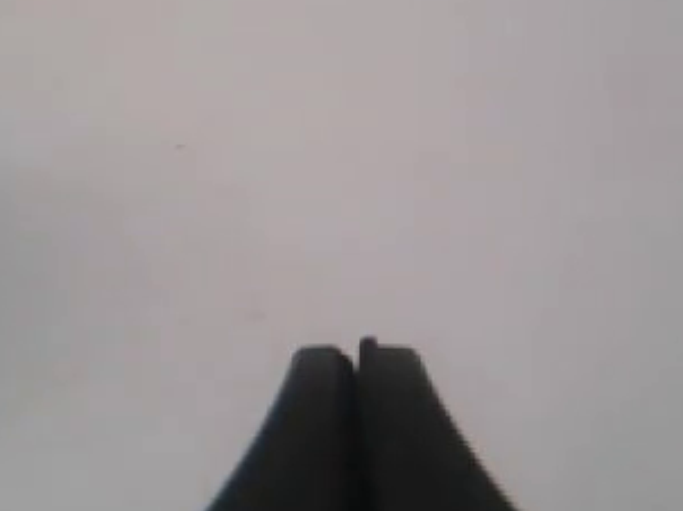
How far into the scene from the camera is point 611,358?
27.4cm

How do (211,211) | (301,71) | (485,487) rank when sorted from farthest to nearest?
(301,71) → (211,211) → (485,487)

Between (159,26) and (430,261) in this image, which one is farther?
(159,26)

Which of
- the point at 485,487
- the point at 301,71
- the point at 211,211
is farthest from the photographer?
the point at 301,71

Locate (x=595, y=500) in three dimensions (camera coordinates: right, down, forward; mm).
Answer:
(55, 53, 250)

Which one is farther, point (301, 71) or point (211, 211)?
point (301, 71)

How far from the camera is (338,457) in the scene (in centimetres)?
9.4

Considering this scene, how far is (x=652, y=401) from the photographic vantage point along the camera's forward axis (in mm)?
266

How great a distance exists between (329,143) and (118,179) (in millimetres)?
62

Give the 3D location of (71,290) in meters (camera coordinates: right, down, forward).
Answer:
(-0.071, 0.009, 0.296)

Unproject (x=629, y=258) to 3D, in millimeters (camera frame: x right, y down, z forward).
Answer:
(75, 1, 293)

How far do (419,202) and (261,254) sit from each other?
0.05m

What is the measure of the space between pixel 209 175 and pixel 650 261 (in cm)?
12.4

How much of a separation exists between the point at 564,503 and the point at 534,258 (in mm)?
69

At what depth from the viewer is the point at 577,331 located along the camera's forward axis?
10.98 inches

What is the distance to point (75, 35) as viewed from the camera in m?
0.37

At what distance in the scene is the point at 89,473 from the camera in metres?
0.26

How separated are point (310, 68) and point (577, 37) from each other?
3.42 inches

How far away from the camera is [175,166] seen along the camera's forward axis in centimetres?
32.5

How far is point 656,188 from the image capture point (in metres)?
0.31

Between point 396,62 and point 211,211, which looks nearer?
point 211,211

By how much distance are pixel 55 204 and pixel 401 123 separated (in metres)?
0.10

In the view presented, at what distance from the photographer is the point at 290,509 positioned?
86 mm
